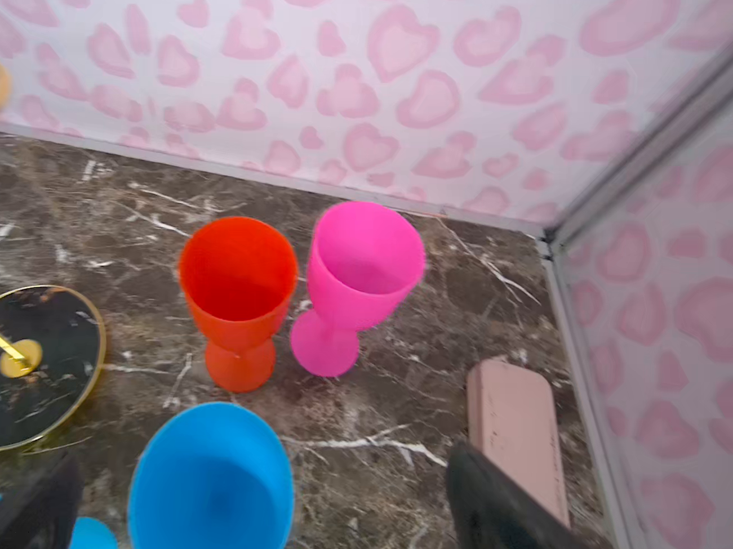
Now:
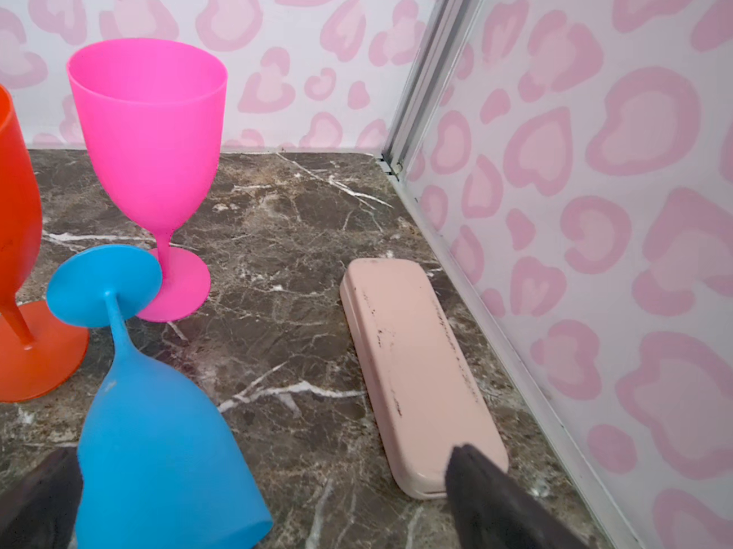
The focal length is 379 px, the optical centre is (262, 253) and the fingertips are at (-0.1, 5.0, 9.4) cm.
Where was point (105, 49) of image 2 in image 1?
[339, 217]
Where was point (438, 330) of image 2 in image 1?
[547, 451]
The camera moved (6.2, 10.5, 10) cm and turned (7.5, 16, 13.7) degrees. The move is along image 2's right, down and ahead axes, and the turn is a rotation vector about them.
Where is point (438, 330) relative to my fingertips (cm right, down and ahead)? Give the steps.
In image 1: (547, 451)
Lens distortion: small, but non-square pixels can throw off triangulation
Estimated depth ≈ 28.0 cm
Right of the camera ≈ 13.0 cm
Down from the camera ≈ 5.3 cm
From the fingertips = (right, down, depth) − fingertips = (13.0, 5.3, 28.0) − (-0.1, 5.0, 9.4) = (13.1, 0.3, 18.6) cm
If I closed now, would that point be between the fingertips? no
